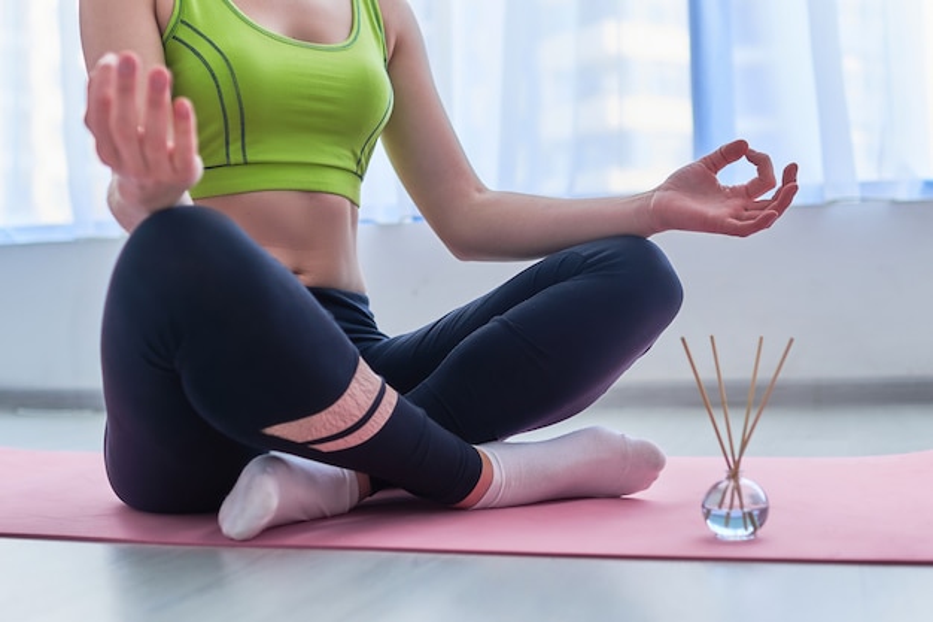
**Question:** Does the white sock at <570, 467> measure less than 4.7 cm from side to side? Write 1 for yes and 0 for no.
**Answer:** 0

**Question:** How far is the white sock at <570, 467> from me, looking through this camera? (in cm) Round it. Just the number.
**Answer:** 223

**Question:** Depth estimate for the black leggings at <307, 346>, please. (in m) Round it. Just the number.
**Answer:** 1.93

